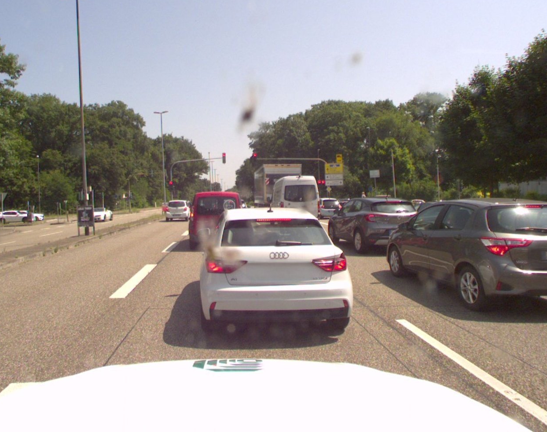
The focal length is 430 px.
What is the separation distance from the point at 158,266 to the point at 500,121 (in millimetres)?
17289

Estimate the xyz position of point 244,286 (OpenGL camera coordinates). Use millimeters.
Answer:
(-341, -725, -4527)

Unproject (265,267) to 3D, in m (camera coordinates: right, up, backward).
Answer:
(-0.12, -0.53, -4.60)

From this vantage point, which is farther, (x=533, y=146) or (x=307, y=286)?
(x=533, y=146)

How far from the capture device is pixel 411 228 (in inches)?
320

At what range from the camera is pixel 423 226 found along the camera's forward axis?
7902 millimetres

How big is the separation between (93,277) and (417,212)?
6.32m

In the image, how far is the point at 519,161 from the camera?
829 inches

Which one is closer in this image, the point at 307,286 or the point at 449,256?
the point at 307,286

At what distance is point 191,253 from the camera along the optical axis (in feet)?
39.3

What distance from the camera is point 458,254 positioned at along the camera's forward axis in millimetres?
6364

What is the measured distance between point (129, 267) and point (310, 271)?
19.8 ft

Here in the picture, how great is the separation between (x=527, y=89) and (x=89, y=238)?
19.2 m

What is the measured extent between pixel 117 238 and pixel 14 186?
6362 centimetres

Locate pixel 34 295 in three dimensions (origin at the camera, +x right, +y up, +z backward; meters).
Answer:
(-3.96, -1.30, -6.64)

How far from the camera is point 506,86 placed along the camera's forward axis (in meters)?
20.5

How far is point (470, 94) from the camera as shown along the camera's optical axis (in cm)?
2500

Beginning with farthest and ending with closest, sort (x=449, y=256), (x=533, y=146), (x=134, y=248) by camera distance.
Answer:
(x=533, y=146)
(x=134, y=248)
(x=449, y=256)

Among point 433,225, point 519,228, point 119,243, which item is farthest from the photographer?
point 119,243

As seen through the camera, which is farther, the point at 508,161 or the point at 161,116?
the point at 161,116

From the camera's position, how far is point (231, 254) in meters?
4.59

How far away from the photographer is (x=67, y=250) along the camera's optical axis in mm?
12681

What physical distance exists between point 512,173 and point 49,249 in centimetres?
2013
